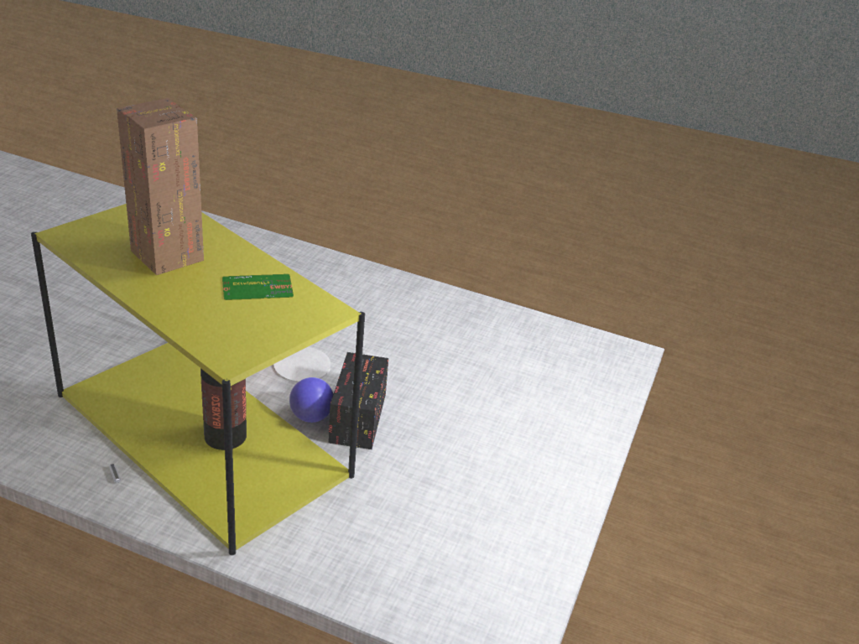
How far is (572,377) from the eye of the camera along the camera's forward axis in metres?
1.577

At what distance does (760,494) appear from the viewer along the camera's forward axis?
2506 millimetres

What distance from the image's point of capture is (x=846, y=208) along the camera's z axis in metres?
3.977

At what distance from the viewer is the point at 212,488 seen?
50.57 inches

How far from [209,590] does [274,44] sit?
352.8cm

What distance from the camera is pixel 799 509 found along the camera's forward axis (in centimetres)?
247.3

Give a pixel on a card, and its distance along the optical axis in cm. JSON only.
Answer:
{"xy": [257, 287], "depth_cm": 120.7}

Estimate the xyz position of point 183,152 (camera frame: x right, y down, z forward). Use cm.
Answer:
(-29.6, -20.4, 114.5)

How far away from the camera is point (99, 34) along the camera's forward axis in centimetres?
482.7

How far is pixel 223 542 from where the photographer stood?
47.88 inches

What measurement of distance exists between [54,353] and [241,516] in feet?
1.250

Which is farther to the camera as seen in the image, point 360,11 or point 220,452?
point 360,11

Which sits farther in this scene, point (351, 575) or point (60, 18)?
point (60, 18)

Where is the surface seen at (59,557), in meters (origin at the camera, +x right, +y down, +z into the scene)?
(-0.826, 0.525, 2.127)

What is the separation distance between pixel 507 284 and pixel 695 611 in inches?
53.98

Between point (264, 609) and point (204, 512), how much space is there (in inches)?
35.41

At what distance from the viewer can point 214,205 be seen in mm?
3501

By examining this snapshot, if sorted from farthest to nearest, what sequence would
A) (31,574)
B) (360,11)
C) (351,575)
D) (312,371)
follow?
(360,11), (31,574), (312,371), (351,575)
